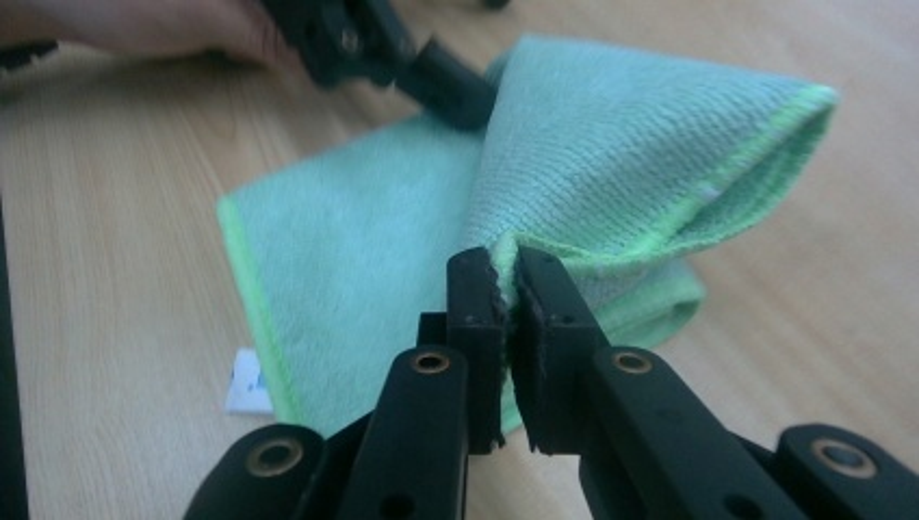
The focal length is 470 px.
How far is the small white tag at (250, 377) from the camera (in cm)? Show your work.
True size: about 2.1 cm
Opposite edges: (248, 413), (252, 348)
Size in pixels = sqrt((252 - 248)^2 + (413 - 348)^2) = 65 px
Depth = focal length * true size / size in pixels = 470 * 2.1 / 65 = 15.2 cm
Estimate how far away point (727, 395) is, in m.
0.140
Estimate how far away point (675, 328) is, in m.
0.147
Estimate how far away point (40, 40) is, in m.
0.213
